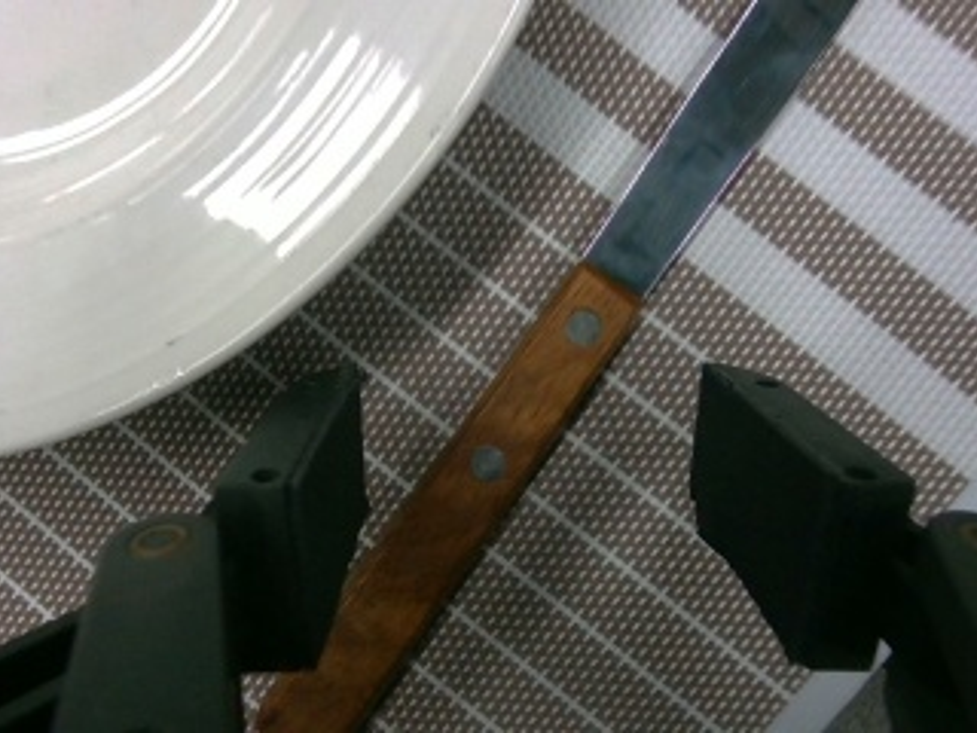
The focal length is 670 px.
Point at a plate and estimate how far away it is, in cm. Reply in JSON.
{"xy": [123, 166], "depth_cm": 11.0}
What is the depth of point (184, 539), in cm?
6.4
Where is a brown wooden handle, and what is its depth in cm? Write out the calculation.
Location: (407, 578)
Opposite edges: (415, 489), (485, 538)
Apparent size = sqrt((485 - 415)^2 + (538 - 489)^2) = 85 px
Real size ≈ 1.5 cm
Depth = focal length * real size / apparent size = 670 * 1.5 / 85 = 11.8 cm
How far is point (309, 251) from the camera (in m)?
0.091
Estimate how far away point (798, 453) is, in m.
0.073
